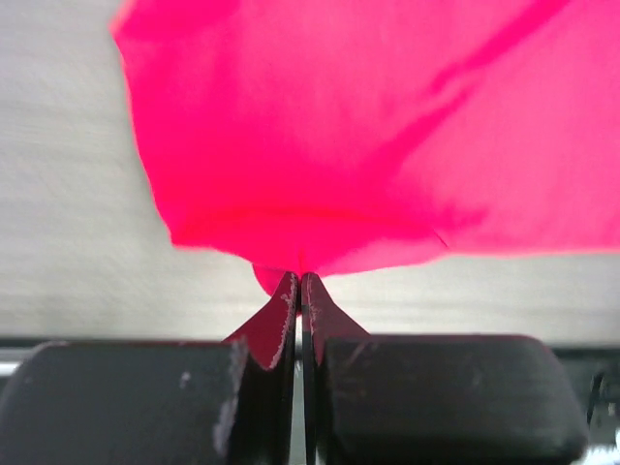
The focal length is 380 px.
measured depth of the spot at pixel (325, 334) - 8.6 centimeters.
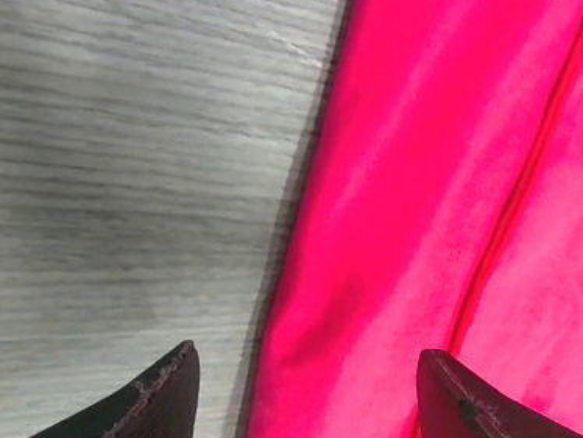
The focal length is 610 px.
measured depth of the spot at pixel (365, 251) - 17.4 centimeters.
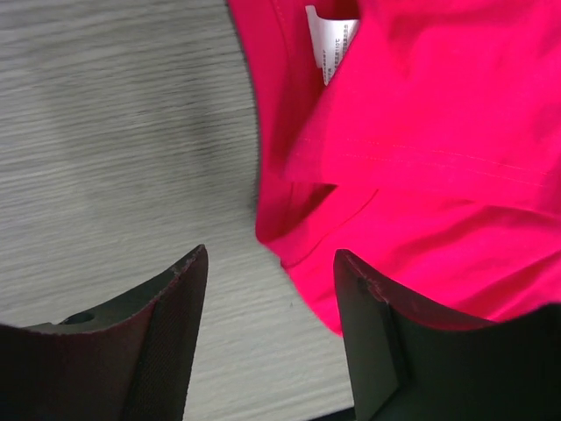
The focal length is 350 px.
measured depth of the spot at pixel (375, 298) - 9.0 centimeters.
